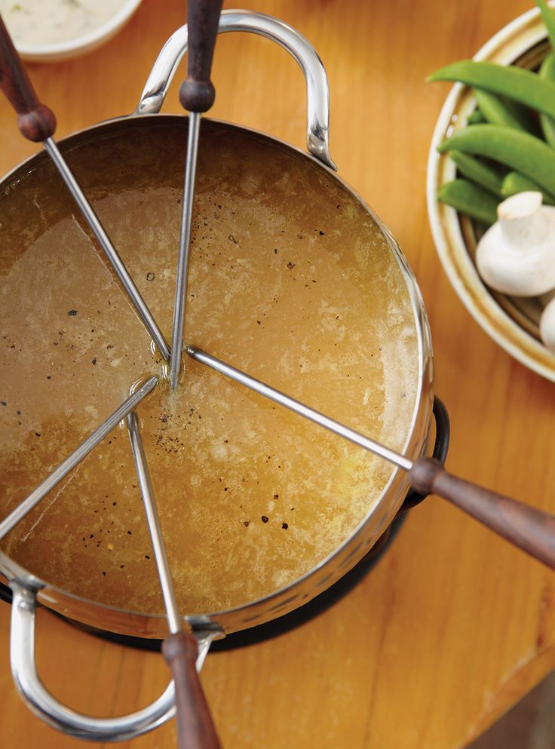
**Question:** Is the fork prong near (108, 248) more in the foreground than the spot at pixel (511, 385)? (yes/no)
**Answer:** Yes

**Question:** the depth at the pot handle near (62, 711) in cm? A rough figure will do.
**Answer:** ~47 centimeters

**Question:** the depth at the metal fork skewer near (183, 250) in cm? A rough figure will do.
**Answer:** ~48 centimeters

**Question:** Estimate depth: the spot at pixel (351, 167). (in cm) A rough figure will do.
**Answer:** ~68 centimeters

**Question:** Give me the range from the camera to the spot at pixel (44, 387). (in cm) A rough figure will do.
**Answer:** ~54 centimeters

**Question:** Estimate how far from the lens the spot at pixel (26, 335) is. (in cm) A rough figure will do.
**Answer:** ~54 centimeters

